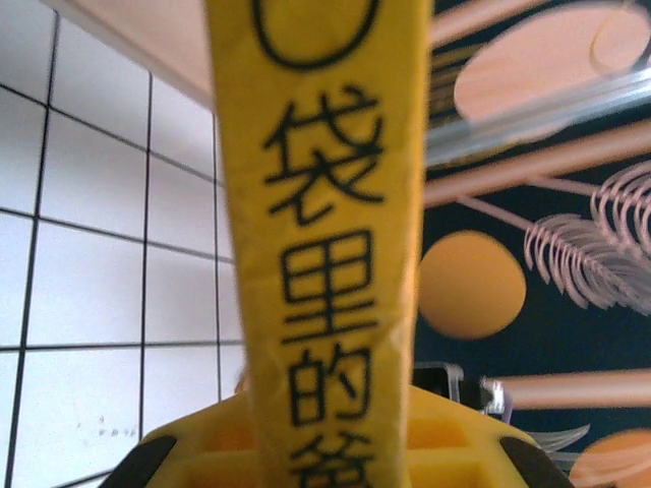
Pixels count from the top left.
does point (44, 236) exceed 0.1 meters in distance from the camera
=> yes
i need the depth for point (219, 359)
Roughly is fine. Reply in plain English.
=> Relative to the camera, point (219, 359) sits at a depth of 0.46 meters.
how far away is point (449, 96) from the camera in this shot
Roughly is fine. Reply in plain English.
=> Point (449, 96) has a depth from the camera of 0.62 meters.
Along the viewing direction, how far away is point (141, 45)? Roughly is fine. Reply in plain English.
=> The camera is separated from point (141, 45) by 0.45 meters.
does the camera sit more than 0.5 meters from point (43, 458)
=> no
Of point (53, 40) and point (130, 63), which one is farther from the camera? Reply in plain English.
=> When point (130, 63) and point (53, 40) are compared by camera distance, the farther is point (130, 63).
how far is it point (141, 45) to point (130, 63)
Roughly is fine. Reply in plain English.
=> Point (141, 45) and point (130, 63) sit about 0.04 meters from each other.
